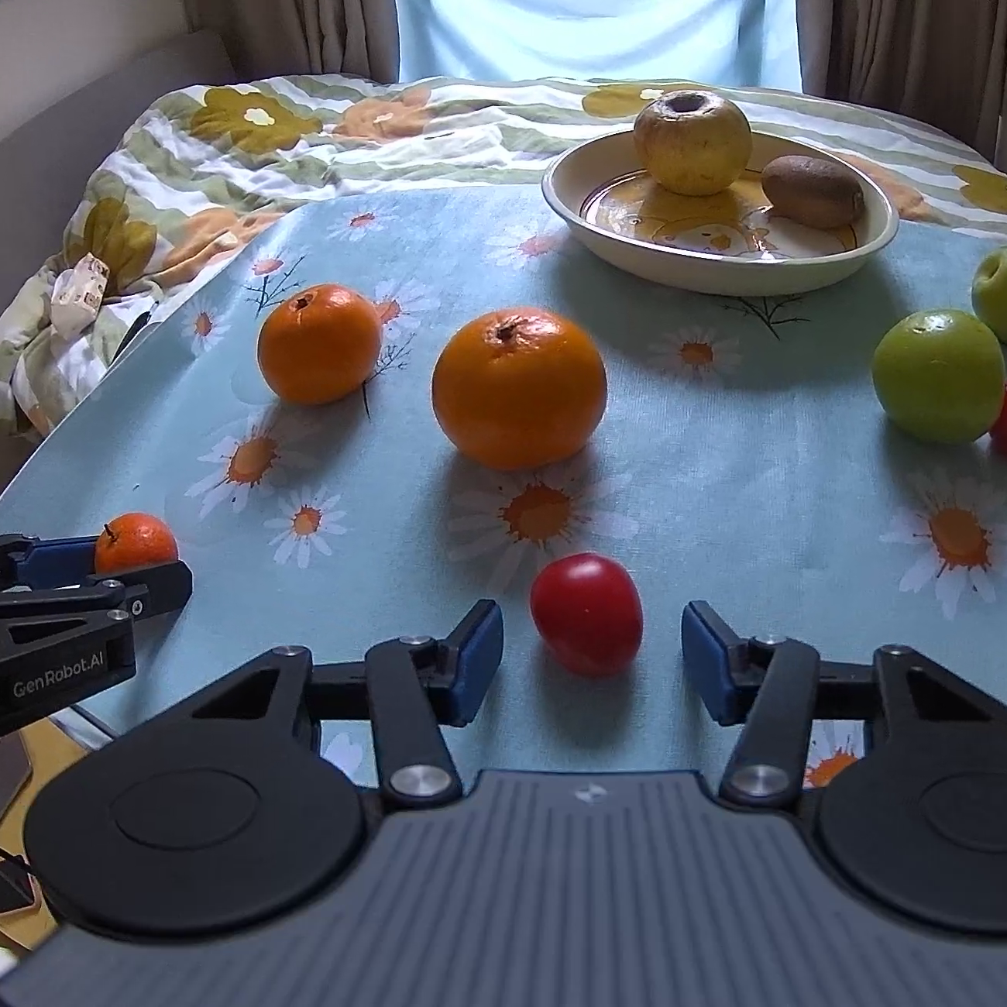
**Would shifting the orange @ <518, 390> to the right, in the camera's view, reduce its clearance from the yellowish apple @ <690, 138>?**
Yes.

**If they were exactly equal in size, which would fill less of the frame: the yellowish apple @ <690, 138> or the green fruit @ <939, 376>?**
The yellowish apple.

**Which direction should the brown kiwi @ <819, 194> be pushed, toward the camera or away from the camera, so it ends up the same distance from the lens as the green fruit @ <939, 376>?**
Toward the camera.

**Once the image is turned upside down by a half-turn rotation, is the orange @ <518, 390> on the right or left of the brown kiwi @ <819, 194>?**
Right.

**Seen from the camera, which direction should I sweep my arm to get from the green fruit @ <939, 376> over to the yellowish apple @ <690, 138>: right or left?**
Left.

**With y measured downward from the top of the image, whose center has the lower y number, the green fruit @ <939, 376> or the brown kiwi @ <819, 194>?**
The brown kiwi.

